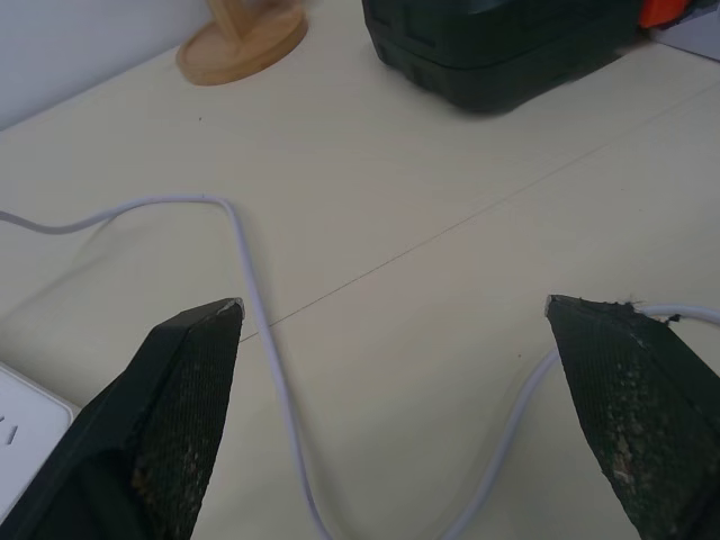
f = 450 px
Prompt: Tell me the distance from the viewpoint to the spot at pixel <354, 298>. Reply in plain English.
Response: The distance from the camera to the spot at pixel <354, 298> is 21.7 cm.

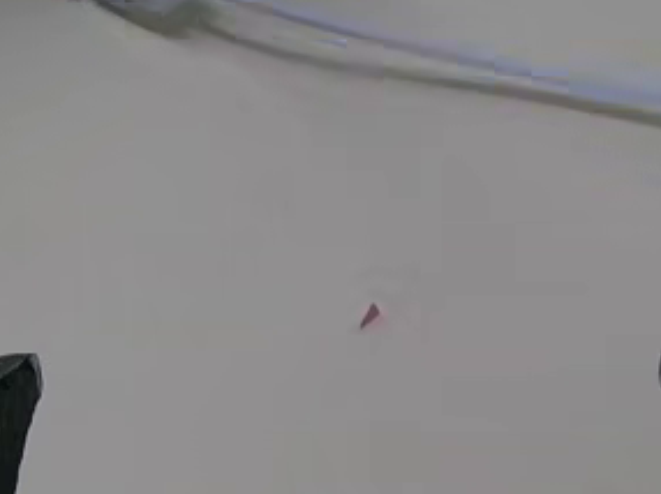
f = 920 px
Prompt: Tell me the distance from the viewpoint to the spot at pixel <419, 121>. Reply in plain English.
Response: The distance from the camera to the spot at pixel <419, 121> is 24.2 cm.

